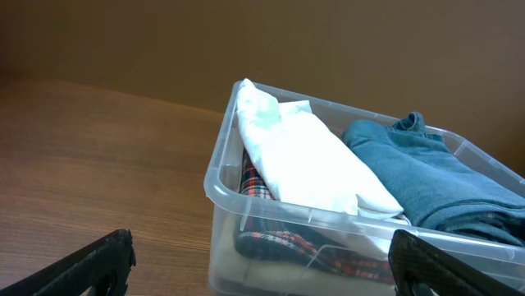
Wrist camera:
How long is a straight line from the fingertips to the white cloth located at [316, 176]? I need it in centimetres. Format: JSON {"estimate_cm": 16.1}
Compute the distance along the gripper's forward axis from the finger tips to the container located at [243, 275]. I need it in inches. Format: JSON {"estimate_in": 3.3}
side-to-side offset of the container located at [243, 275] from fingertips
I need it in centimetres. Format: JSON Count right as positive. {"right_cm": -1.7}
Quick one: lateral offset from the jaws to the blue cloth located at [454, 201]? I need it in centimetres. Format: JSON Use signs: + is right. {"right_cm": 18.2}
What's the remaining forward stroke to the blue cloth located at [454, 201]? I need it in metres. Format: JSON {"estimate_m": 0.133}
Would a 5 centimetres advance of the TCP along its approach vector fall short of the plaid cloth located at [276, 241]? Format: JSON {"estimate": true}
